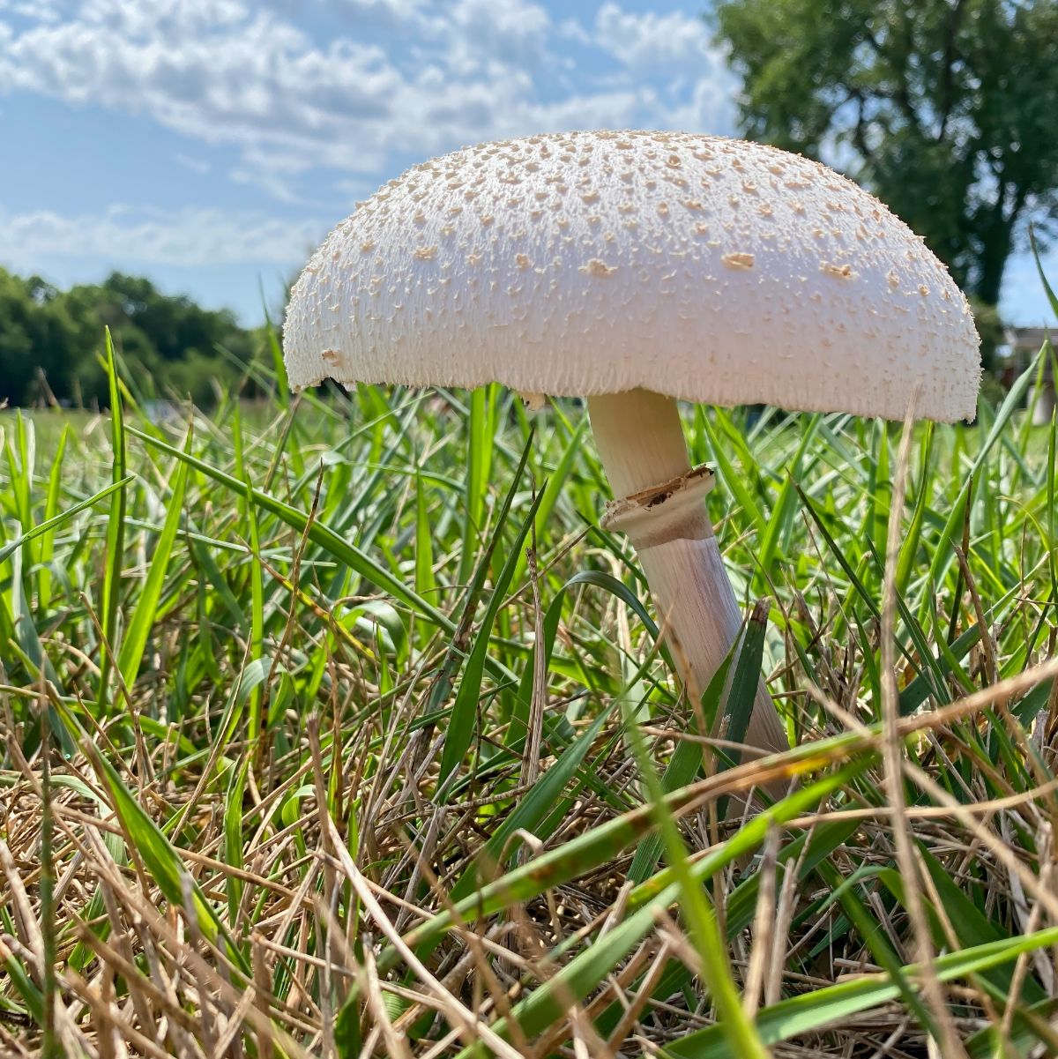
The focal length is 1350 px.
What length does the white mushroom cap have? Approx. 13.8 cm.
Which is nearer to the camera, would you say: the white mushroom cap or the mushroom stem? The white mushroom cap.
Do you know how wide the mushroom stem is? Approx. 2.0 cm.
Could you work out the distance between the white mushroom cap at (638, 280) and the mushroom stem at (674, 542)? Approx. 8.5 cm.
